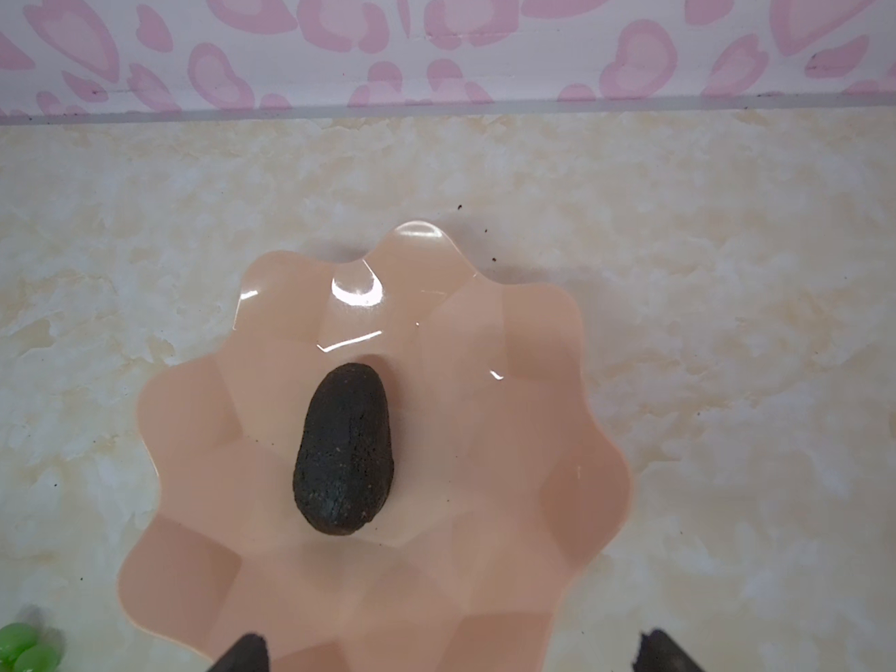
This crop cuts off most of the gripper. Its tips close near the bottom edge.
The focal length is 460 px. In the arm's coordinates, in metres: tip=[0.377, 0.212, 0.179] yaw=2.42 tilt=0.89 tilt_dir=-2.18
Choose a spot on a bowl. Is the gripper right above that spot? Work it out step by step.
Bowl: pixel (167, 412)
Where the gripper would land: (480, 629)
Gap right in the image ≈ -0.168 m
Gap up in the image ≈ 0.101 m
Image right, in the arm's axes = (cos(yaw), sin(yaw)) = (cos(2.42), sin(2.42)) = (-0.751, 0.661)
Image up, in the arm's axes = (-sin(yaw), cos(yaw)) = (-0.661, -0.751)
Move = gap right × image right + gap up × image up = -0.168 × (-0.751, 0.661) + 0.101 × (-0.661, -0.751) = (0.059, -0.187) m
New position = tip + move = (0.377, 0.212) + (0.059, -0.187) = (0.436, 0.025) m
Length of the move = √(0.059² + (-0.187)²) = 0.196 m
Lined up (within 0.02 m)? 0.196 ≥ 0.02, so no
